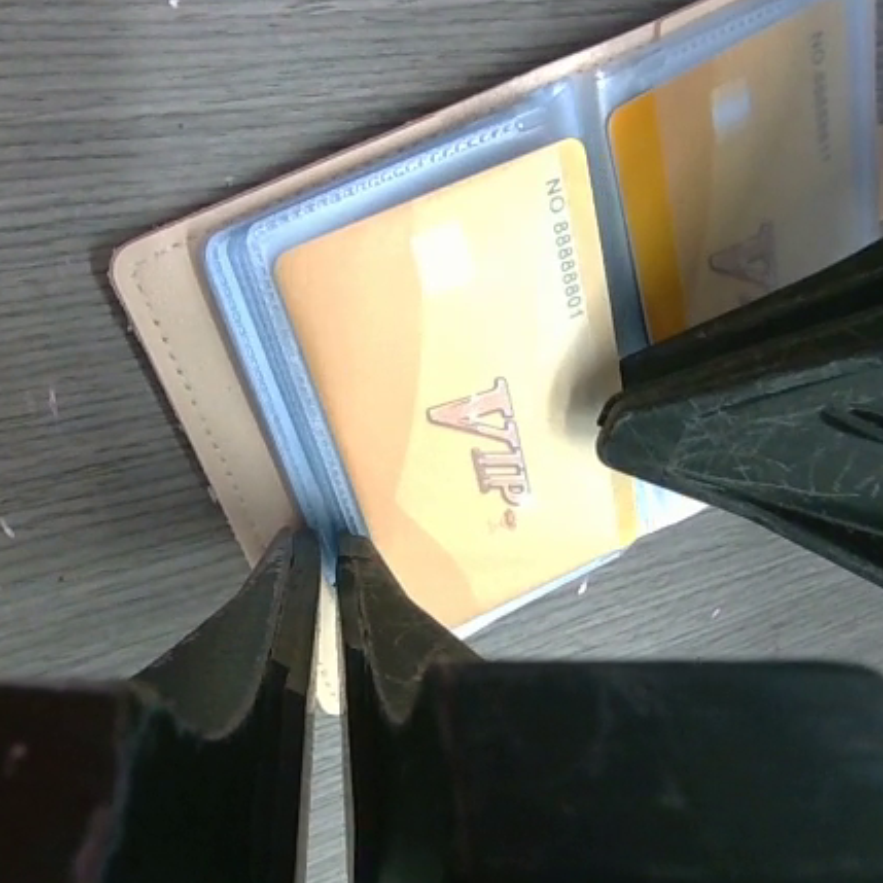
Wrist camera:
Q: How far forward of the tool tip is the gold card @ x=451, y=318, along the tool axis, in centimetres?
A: ~2.5 centimetres.
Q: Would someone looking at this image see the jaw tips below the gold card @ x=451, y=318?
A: Yes.
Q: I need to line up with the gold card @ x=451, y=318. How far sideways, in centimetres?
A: 2.2 centimetres to the right.
